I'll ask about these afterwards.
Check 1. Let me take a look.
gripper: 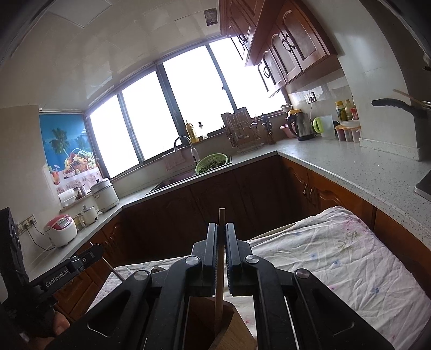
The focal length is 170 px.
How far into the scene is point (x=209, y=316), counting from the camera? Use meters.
About 0.13m.
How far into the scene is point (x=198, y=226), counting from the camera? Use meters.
It's about 1.38m away.
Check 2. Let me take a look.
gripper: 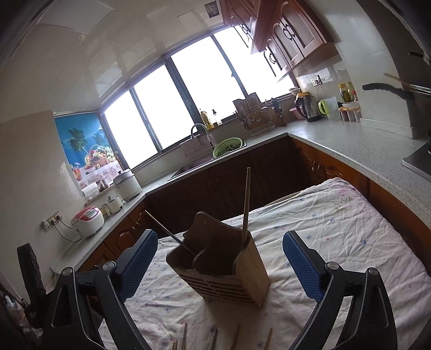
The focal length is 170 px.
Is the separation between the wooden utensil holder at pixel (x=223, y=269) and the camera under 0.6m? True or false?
True
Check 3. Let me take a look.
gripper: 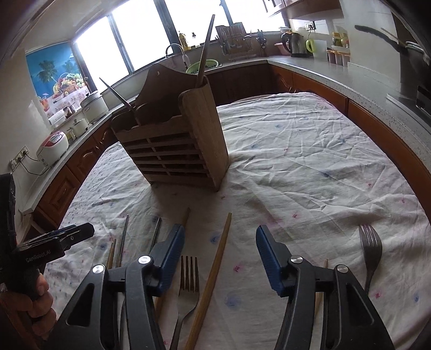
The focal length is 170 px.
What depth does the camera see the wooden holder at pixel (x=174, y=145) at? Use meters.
Estimated at 0.20m.
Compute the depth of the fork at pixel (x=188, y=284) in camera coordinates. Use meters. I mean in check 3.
Roughly 0.15m from the viewpoint.
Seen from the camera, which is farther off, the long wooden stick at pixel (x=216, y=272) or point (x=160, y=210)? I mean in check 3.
It's point (x=160, y=210).
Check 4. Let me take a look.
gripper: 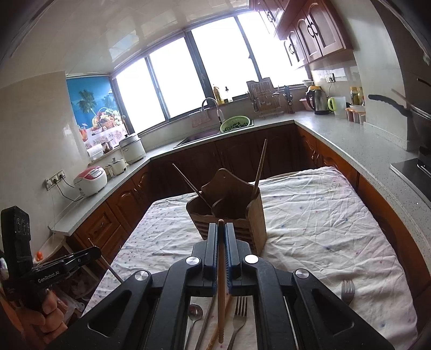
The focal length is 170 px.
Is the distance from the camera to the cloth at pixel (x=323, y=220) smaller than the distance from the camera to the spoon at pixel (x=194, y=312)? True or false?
False
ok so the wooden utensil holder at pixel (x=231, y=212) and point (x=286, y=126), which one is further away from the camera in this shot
Point (x=286, y=126).
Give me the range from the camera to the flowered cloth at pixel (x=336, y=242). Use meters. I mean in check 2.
About 0.27m from the camera.
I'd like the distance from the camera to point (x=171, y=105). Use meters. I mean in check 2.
Its depth is about 1.94m.
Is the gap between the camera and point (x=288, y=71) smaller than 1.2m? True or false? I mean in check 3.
True
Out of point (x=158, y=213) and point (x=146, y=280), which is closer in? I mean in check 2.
Point (x=146, y=280) is closest.
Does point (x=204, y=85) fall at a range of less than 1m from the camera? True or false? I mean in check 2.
False
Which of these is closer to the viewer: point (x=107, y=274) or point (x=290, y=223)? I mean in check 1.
Point (x=107, y=274) is closer to the camera.
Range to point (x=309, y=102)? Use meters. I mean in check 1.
Estimated at 1.27m.
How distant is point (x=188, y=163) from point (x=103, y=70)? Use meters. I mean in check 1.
I'd say 1.56m.
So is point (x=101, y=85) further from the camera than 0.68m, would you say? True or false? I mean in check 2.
True
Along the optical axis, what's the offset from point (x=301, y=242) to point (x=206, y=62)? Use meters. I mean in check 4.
Roughly 1.38m farther from the camera.
